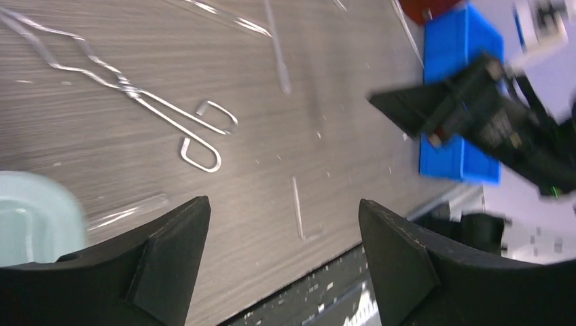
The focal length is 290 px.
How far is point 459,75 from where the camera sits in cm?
27.3

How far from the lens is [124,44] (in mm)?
290

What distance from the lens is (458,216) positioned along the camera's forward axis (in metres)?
0.71

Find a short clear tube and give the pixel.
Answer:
(129, 209)

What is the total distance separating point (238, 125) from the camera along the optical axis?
0.36 metres

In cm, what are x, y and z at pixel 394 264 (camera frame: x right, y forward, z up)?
(3.5, 9.7, -3.3)

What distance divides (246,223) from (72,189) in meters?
0.19

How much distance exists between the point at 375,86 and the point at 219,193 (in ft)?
1.13

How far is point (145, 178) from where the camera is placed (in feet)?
0.98

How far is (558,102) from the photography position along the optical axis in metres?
0.63

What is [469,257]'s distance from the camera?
6.8cm

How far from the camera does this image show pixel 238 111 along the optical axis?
1.190 feet

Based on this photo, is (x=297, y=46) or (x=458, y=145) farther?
(x=458, y=145)

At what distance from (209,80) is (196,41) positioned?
4.5 centimetres

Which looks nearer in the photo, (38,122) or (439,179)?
(38,122)

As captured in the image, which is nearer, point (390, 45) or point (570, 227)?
point (390, 45)

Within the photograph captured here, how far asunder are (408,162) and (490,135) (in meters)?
0.31

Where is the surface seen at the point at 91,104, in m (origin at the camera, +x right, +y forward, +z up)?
(-0.184, 0.272, 0.056)
